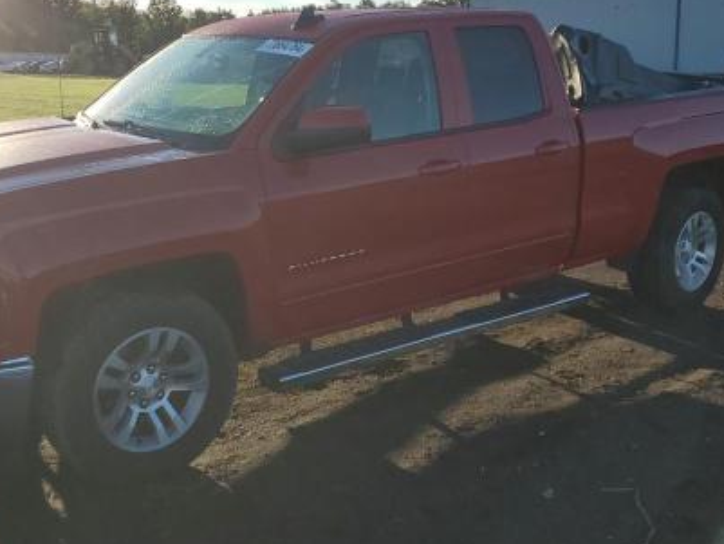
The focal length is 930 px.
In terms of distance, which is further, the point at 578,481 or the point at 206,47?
the point at 206,47

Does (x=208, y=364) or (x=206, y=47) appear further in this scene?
(x=206, y=47)

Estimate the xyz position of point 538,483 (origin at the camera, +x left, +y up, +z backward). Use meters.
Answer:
(-0.78, -0.94, -4.24)

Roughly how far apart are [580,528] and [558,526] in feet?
0.28

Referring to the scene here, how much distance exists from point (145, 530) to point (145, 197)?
1.38 meters

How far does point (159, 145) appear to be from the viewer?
4.36 m

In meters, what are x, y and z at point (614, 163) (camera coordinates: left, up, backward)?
(-1.55, 0.67, -5.86)

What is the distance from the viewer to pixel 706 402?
5.14 metres

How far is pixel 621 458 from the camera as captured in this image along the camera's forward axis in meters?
4.49

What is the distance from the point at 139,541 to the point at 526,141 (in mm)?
3035

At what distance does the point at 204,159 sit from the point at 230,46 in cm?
124

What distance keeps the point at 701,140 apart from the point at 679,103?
31 centimetres

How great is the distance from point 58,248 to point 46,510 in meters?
1.15

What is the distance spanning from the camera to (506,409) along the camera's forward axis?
16.5 feet

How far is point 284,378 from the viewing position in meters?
4.40

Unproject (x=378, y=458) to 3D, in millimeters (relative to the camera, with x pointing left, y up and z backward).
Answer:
(-74, -881, -4467)

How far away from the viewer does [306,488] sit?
164 inches

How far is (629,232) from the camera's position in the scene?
6.14 m

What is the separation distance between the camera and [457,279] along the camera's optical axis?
520 centimetres

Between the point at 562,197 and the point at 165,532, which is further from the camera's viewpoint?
the point at 562,197

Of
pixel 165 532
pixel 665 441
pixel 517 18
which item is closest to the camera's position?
pixel 165 532

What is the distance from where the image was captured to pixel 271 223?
4310mm

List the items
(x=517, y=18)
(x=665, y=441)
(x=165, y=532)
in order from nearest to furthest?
(x=165, y=532), (x=665, y=441), (x=517, y=18)
